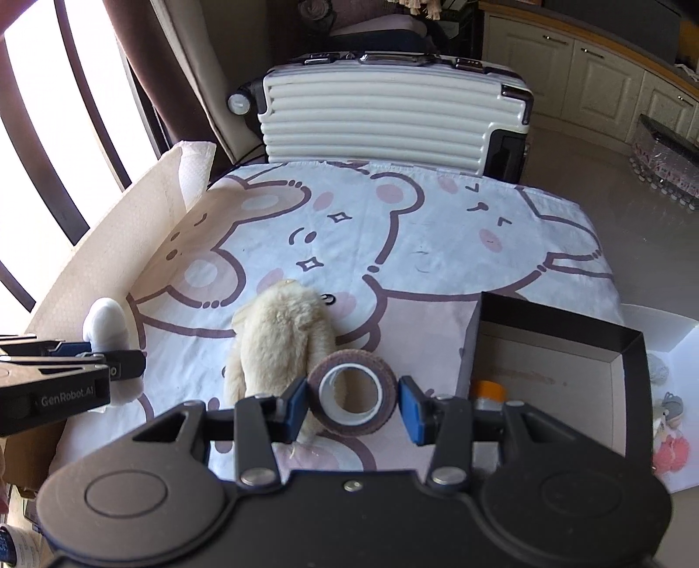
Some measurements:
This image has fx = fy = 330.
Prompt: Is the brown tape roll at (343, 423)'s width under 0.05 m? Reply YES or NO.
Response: YES

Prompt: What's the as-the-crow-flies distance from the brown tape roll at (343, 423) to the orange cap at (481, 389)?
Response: 0.178 m

